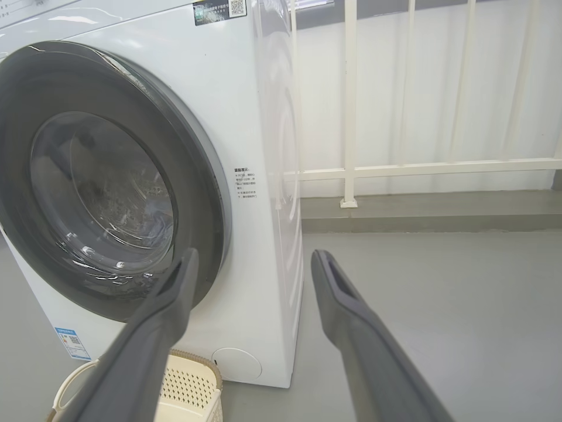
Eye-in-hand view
Okay, the spot at (75, 322) versus the spot at (4, 163): which one's closer to the camera?
(A) the spot at (75, 322) (B) the spot at (4, 163)
-> B
From the camera, how far is the spot at (55, 16)?
(A) 185 millimetres (B) 1459 millimetres (C) 733 millimetres (D) 368 millimetres
-> D
Which is more close to camera, the spot at (420, 227) or the spot at (229, 214)?
(A) the spot at (420, 227) (B) the spot at (229, 214)
-> B
The spot at (421, 125) — depth?
(A) 2077 millimetres (B) 3273 millimetres (C) 1318 millimetres
-> C
Would you say the spot at (438, 33) sits under 900 millimetres away from the camera?
(A) No (B) Yes
-> A
Give the 3D distance separating the spot at (55, 16) and the spot at (420, 227).
(A) 1279 millimetres (B) 8269 millimetres (C) 2383 millimetres (D) 4439 millimetres
-> A
